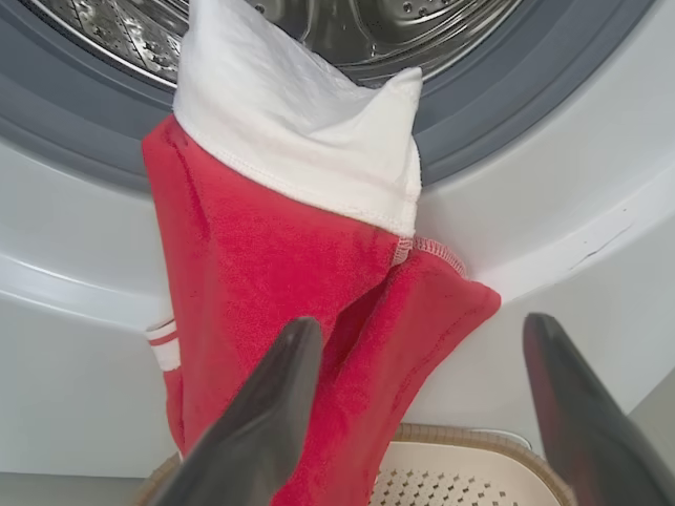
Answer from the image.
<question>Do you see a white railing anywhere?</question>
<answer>no</answer>
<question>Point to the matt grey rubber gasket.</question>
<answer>(546, 60)</answer>
